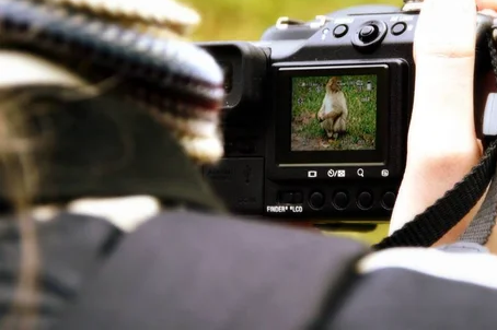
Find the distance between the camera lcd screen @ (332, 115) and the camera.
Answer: 55.3 cm
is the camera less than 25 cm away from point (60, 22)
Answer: No
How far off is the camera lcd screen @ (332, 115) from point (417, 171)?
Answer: 8.6 cm
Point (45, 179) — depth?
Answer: 33.6 cm
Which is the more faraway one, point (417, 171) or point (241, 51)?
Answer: Point (241, 51)
